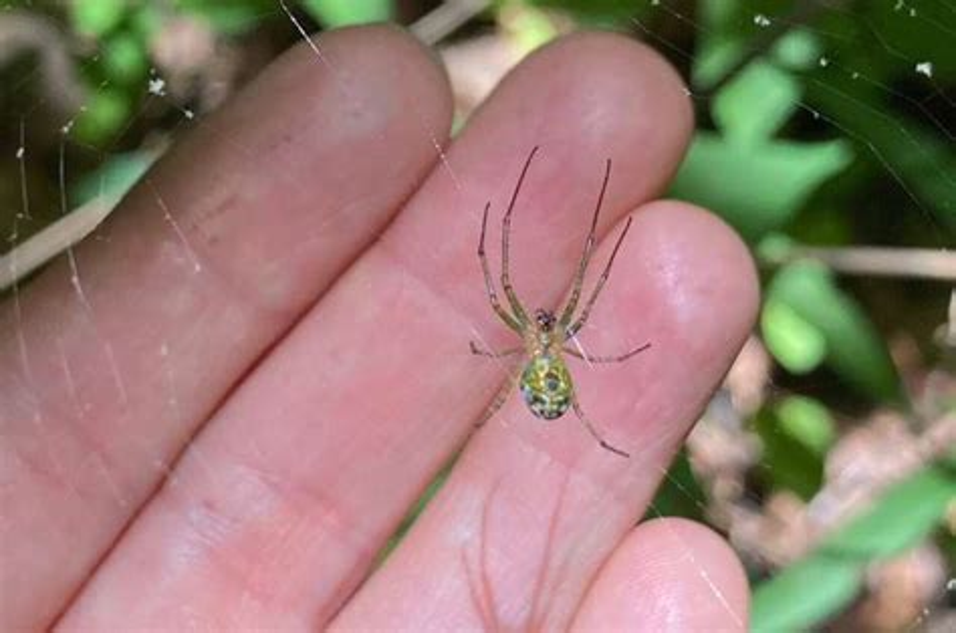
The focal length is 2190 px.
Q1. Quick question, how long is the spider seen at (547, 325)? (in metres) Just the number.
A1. 0.025

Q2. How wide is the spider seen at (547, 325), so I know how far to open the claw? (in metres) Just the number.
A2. 0.016

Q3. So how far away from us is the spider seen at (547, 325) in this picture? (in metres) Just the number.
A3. 0.204

